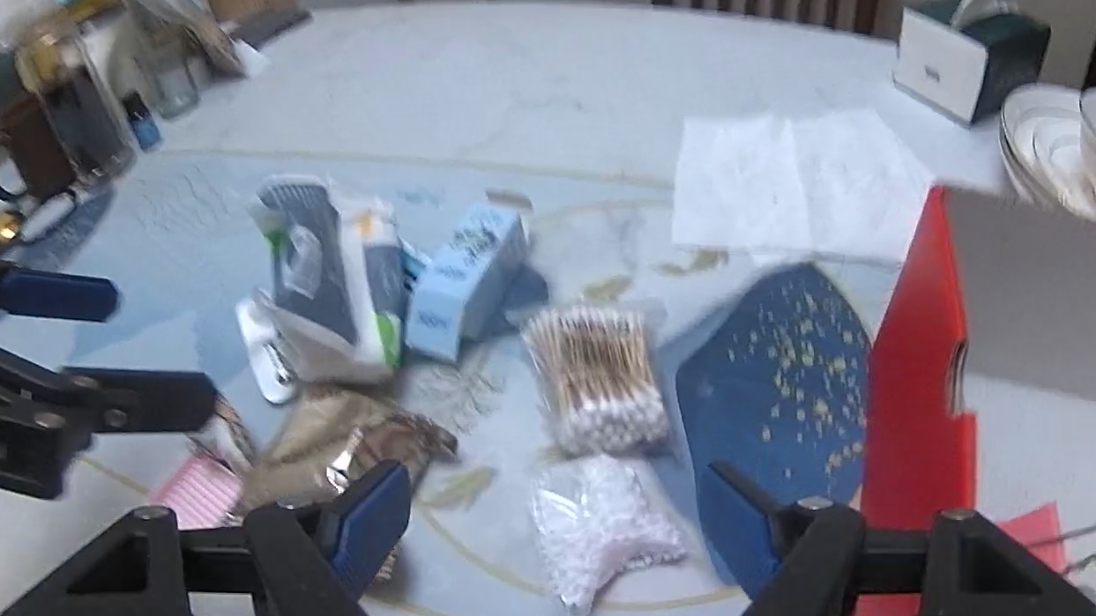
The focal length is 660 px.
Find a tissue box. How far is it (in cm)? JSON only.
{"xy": [966, 59], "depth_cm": 36.9}
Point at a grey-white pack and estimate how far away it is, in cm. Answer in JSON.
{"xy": [324, 283], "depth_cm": 28.0}
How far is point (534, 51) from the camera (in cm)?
54.2
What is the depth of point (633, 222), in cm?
37.4
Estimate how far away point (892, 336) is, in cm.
24.6
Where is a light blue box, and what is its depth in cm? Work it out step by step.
Position in the image: (468, 283)
Opposite edges: (431, 257), (501, 307)
Size in the image = √((501 − 431)² + (307 − 257)²) = 86 px
True size ≈ 4.4 cm
Distance from the camera = focal length × true size / size in the image = 660 × 4.4 / 86 = 33.8 cm
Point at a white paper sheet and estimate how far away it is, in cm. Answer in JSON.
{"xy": [792, 184], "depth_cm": 38.4}
